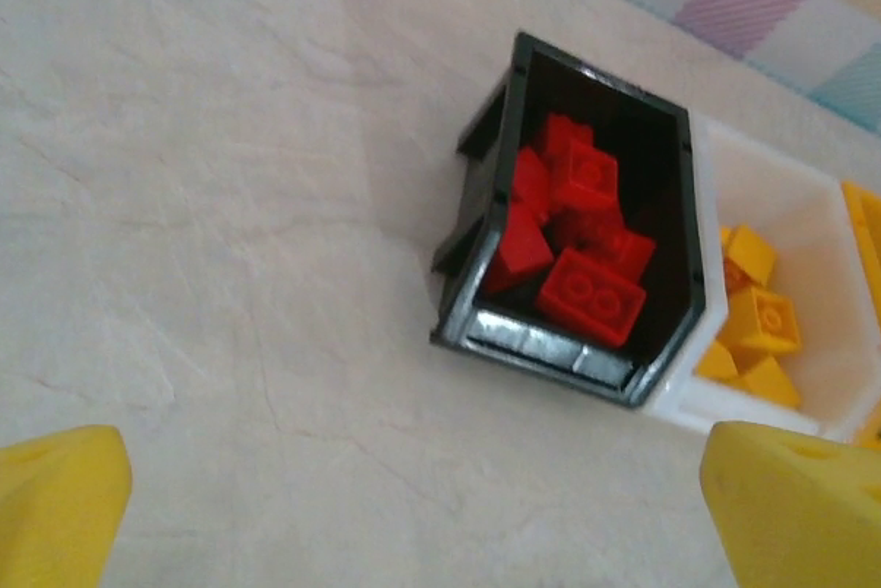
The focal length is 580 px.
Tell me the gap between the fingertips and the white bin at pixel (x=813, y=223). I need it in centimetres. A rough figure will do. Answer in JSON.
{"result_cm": 39}
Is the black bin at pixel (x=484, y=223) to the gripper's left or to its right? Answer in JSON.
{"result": "right"}
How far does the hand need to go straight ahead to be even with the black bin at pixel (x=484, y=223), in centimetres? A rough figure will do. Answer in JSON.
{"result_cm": 17}
